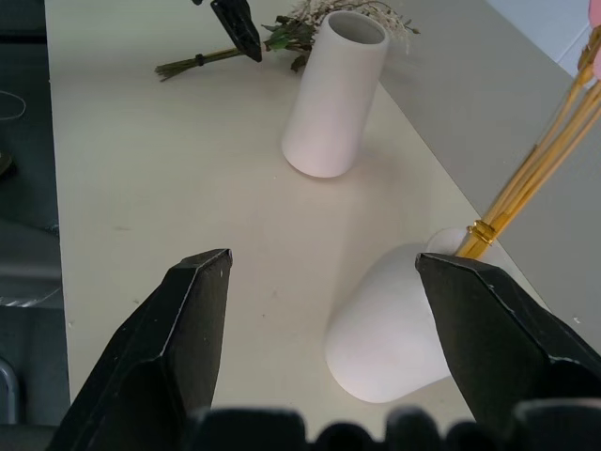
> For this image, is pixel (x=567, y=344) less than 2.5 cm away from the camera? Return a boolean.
false
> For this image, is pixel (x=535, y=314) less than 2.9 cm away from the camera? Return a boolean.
false
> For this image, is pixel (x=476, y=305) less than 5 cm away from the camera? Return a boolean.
false
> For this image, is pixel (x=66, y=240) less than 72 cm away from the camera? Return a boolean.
true
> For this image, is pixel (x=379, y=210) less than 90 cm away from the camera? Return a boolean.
true
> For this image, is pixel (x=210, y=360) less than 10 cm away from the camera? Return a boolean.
true
